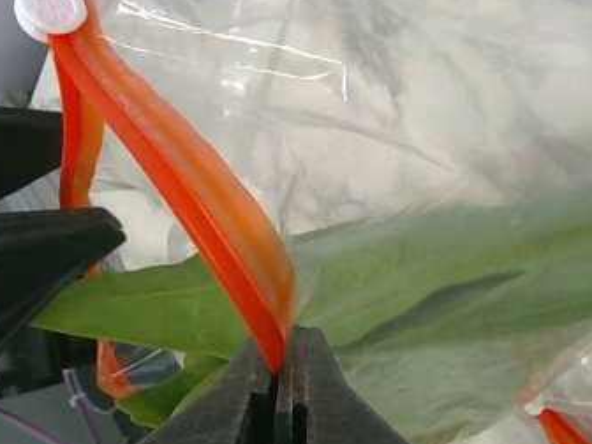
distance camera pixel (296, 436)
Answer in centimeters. 8.6 centimeters, roughly.
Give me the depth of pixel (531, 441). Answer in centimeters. Pixel (531, 441) sits about 38.7 centimeters away.
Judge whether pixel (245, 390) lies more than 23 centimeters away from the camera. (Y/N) N.
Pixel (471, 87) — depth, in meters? Maybe 0.394 meters.
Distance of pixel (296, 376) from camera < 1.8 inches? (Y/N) N.
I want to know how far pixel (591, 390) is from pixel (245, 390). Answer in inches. My estimate is 12.5 inches.
